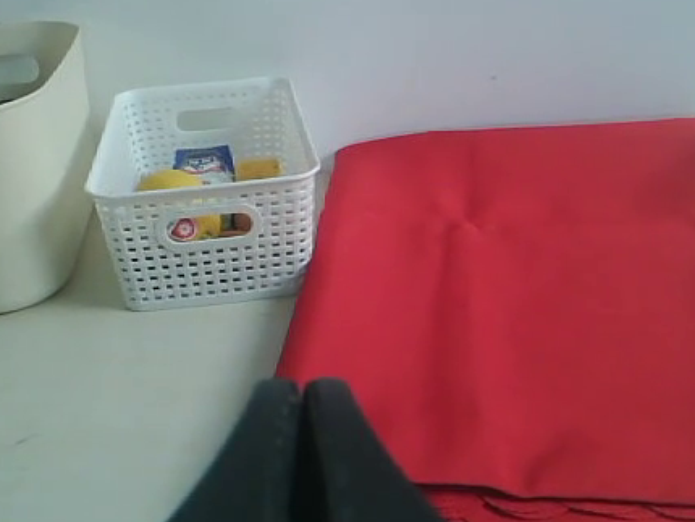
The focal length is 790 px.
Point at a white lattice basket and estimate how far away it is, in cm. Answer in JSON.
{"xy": [254, 117], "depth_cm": 67.1}
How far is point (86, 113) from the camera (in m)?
0.638
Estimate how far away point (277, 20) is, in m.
0.650
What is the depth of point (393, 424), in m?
0.402
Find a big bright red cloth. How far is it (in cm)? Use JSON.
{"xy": [563, 315], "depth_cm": 47.8}
